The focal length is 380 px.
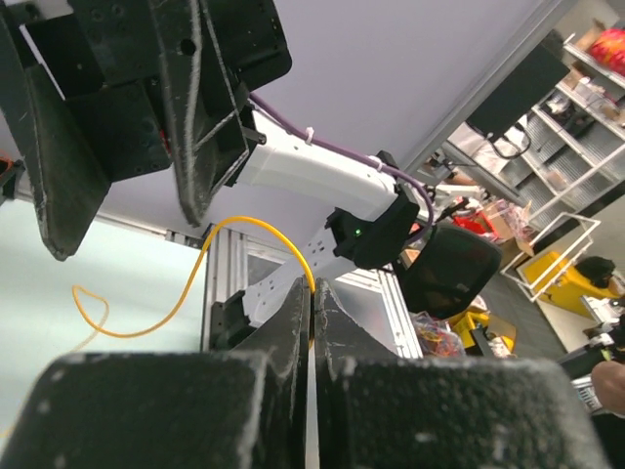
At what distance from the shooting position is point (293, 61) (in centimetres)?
64.5

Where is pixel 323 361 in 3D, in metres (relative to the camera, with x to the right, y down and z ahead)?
(0.002, 0.024, 0.074)

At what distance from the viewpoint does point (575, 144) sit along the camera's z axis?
363.5 cm

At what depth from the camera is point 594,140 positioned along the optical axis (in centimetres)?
354.3

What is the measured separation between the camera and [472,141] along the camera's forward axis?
1063 millimetres

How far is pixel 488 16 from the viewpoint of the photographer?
64.1 centimetres

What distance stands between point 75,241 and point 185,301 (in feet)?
1.90

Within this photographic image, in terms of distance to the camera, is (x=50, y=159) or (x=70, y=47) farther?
(x=70, y=47)

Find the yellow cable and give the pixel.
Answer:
(253, 220)

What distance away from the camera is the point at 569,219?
3.70 metres

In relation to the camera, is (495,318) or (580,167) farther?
(580,167)

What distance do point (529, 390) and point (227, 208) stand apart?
86.5cm

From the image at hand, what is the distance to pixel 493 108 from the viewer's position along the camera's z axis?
840 millimetres

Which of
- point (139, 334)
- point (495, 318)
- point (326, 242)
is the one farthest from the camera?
point (495, 318)

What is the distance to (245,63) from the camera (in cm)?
28.4

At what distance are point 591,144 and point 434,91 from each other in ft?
12.28

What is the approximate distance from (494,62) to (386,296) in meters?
0.64

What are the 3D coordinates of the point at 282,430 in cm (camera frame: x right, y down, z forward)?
(-0.5, 2.7, 5.4)
